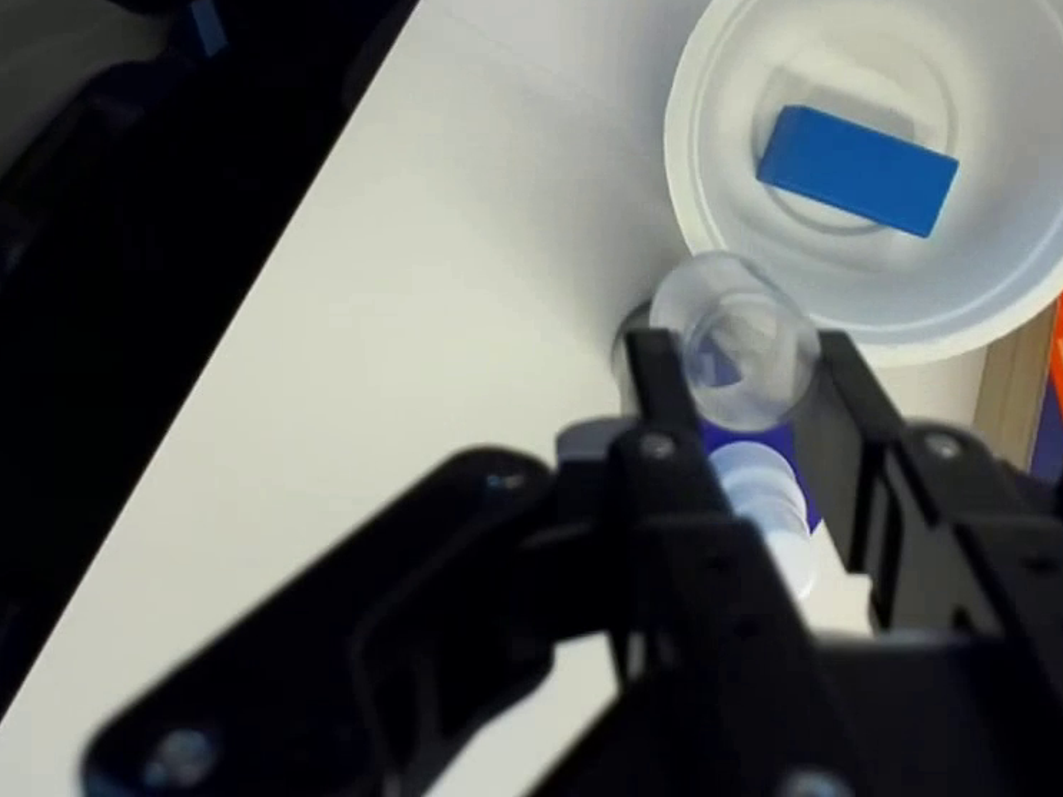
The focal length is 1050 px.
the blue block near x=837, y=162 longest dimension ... 2.5 inches
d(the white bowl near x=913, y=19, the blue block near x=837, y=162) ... 2.5 inches
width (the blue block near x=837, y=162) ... 1.2 inches
